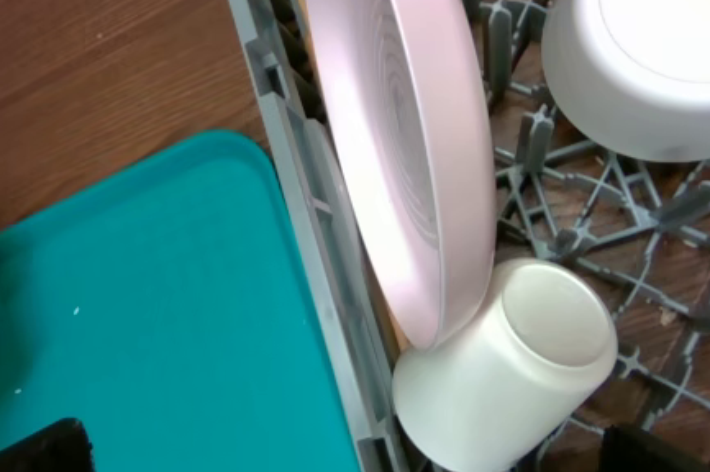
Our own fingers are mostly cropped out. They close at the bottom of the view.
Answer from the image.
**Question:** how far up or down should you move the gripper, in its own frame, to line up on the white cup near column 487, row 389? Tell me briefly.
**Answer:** Go 6 cm down.

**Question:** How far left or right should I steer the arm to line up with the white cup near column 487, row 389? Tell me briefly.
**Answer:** Estimate: 5 cm to the right.

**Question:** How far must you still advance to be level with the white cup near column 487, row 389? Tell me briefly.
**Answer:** Close to 9 cm.

